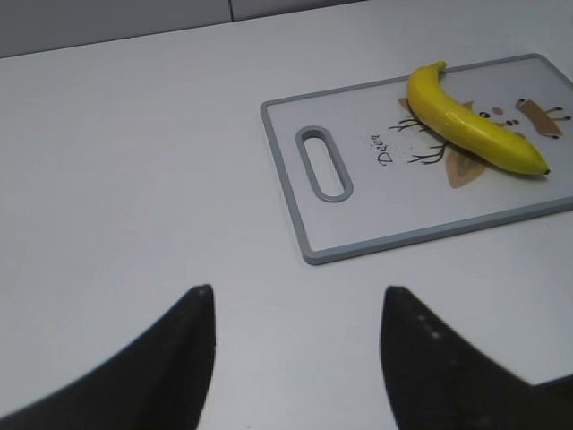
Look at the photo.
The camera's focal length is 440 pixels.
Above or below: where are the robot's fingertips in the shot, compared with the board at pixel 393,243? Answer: below
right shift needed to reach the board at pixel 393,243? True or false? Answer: true
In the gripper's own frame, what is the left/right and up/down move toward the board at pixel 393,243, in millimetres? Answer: 89 mm right, 100 mm down
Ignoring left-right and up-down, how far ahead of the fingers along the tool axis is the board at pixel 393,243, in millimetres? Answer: 253 mm
